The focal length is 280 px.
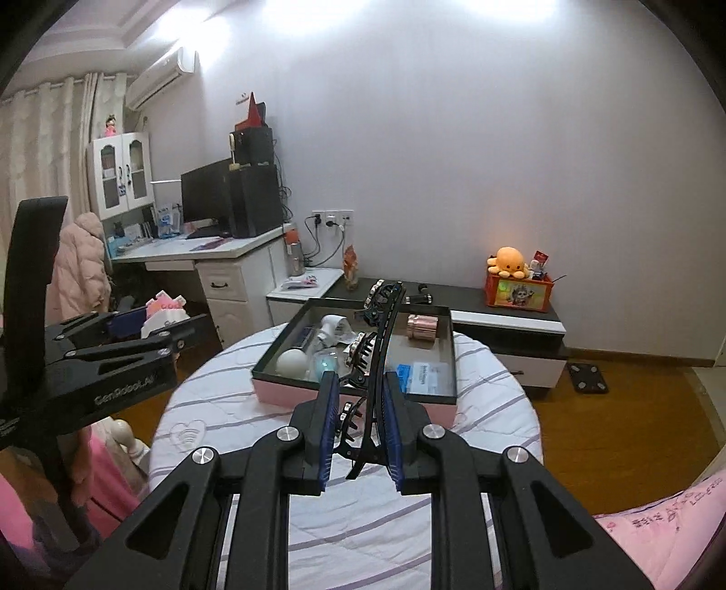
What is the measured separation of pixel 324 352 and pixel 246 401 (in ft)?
0.531

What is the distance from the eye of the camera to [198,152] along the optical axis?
1528mm

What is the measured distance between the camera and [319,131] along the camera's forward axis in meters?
1.274

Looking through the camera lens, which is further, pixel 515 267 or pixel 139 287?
pixel 139 287

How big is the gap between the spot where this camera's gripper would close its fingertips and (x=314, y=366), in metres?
0.284

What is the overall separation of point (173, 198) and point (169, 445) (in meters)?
2.229

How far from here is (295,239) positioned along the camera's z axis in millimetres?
1499

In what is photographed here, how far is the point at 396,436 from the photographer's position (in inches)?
3.04

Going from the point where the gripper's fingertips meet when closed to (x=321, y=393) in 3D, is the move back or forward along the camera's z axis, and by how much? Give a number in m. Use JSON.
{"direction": "back", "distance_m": 0.029}

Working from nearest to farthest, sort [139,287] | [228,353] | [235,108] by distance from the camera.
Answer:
1. [228,353]
2. [235,108]
3. [139,287]

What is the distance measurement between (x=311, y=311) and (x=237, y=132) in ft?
3.852

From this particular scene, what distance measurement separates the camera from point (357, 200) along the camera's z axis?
1409 millimetres

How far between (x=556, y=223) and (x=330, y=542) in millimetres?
1552

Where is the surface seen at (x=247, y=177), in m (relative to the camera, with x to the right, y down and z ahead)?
(-0.538, -0.656, 1.187)

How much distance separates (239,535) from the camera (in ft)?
0.130

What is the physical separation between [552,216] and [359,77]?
122.1cm

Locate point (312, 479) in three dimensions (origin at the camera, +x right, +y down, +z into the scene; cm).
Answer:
(-1.2, 4.4, 6.3)

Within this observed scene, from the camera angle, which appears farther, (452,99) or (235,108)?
(235,108)

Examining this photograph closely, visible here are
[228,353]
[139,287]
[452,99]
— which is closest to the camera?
[228,353]

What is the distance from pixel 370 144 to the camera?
124.3cm

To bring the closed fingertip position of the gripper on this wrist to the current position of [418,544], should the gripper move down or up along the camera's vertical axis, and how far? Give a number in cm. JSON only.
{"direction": "down", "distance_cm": 18.8}

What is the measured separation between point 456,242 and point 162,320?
1.402m

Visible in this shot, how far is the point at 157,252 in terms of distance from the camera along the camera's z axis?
1413mm

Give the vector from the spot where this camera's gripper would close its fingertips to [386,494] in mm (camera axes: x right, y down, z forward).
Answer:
(30, 160, 123)

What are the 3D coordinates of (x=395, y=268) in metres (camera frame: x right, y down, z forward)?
(0.207, -0.235, 1.522)

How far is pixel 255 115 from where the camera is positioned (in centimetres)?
110.9

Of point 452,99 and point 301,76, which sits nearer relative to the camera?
point 452,99
